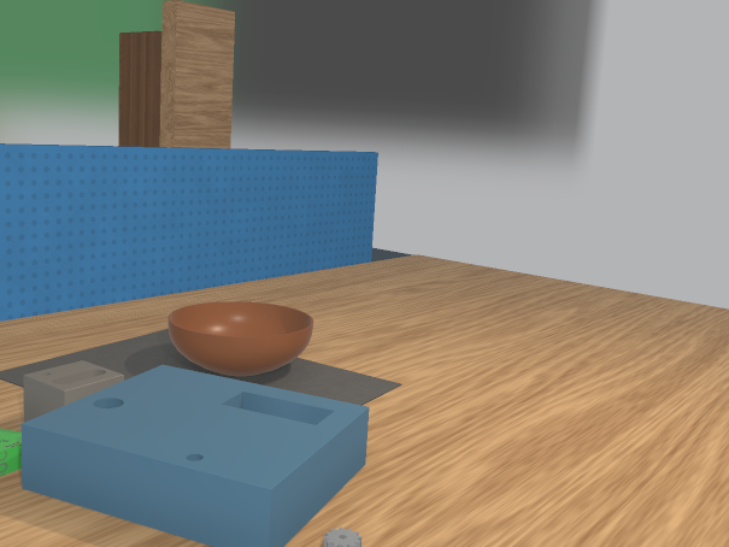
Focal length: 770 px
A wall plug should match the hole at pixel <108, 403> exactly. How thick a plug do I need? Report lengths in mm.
24 millimetres.
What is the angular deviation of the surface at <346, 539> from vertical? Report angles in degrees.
88 degrees.
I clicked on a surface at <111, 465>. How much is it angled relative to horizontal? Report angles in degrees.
90 degrees.
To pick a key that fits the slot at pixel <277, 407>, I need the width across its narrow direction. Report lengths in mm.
37 millimetres.
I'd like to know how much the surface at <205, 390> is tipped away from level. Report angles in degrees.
0 degrees.
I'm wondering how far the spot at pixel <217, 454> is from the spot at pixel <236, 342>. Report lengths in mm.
279 millimetres.
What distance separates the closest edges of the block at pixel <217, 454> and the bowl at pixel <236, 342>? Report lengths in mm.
89 millimetres.
